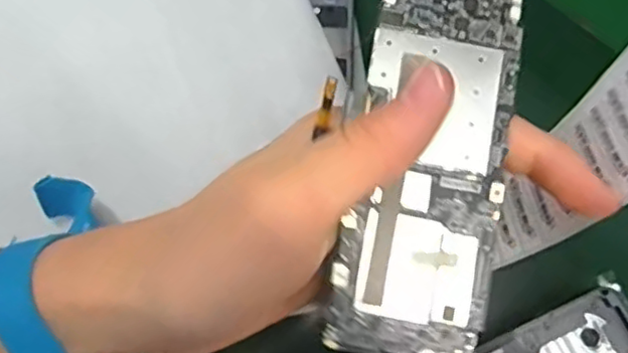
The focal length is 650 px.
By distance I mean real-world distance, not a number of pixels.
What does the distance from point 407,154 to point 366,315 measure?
1.86 inches

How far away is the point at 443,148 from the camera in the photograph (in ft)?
0.64

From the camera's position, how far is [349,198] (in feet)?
0.58

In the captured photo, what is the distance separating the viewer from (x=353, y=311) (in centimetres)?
18.9

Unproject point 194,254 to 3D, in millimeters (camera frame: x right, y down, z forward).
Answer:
(-33, 21, 181)

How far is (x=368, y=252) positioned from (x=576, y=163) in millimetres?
67

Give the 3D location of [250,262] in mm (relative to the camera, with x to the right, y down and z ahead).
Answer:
(-17, 23, 175)

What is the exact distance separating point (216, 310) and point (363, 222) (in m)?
0.05

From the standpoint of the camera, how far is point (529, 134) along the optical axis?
198 millimetres

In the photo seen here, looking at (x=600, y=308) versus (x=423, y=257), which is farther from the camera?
(x=600, y=308)

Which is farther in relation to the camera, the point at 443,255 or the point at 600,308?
the point at 600,308

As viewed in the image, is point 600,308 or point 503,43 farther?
point 600,308

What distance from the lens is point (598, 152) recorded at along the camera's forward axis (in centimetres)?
20.5

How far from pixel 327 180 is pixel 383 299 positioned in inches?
1.59

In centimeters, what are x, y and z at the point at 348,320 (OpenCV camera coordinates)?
(1.0, 4.0, 18.9)

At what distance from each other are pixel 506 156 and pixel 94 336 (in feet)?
0.45

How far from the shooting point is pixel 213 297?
177mm

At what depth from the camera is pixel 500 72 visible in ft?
0.64

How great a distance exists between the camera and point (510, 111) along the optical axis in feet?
0.64

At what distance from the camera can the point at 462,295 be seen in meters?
0.19
